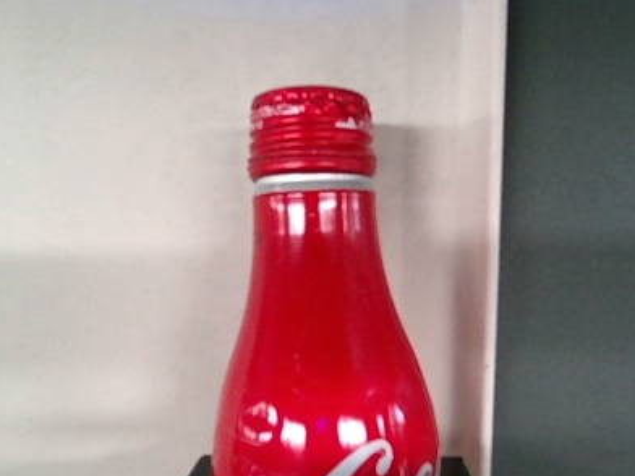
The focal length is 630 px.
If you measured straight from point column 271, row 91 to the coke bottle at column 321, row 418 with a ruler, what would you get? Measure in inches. roughly 2.7 in
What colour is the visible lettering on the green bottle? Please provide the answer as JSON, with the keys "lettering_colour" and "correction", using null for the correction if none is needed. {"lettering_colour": "white", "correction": "The bottle is red, not green."}
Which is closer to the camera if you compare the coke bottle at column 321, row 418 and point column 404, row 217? the coke bottle at column 321, row 418
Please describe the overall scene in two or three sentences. A glossy red bottle with a red cap and a silver band at its neck is shown against a pale, off-white surface. The lower part of the bottle is cut off by the bottom edge of the photo, where small dark parts, apparently the gripper's, are visible on either side. A dark grey area runs along the right side of the view.
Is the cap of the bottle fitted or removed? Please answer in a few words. Fitted; the bottle is closed
